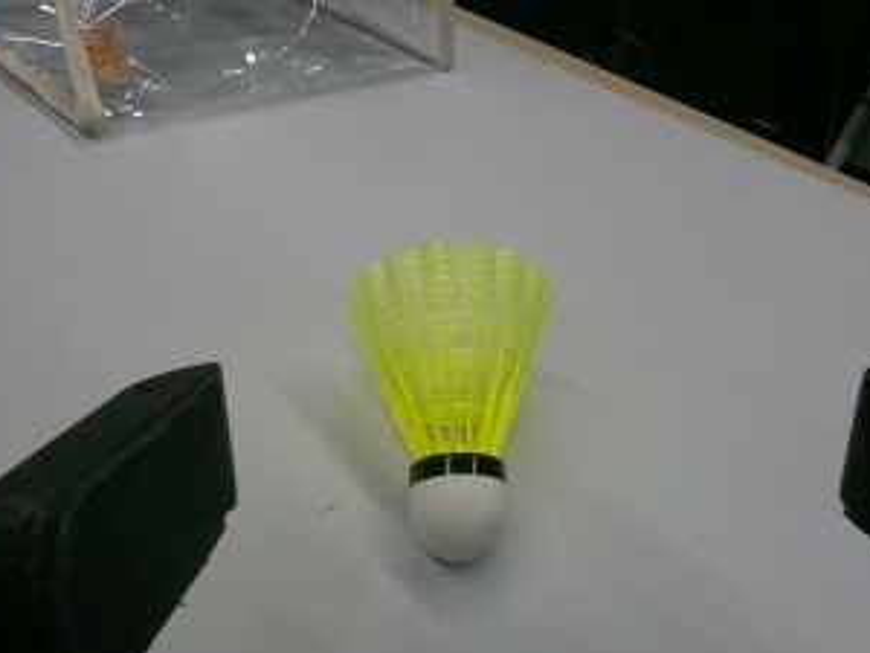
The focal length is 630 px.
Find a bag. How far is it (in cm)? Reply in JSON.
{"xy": [114, 59], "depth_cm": 31.9}
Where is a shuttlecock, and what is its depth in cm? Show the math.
Position in the image: (448, 303)
Endpoints: (432, 243), (506, 496)
Span in the image = √((506 − 432)² + (496 − 243)²) = 264 px
Actual span ≈ 7.2 cm
Depth = focal length × actual span / span in the image = 630 × 7.2 / 264 = 17.2 cm
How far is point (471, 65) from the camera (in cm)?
46.9
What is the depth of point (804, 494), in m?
0.208
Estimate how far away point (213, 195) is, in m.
0.286
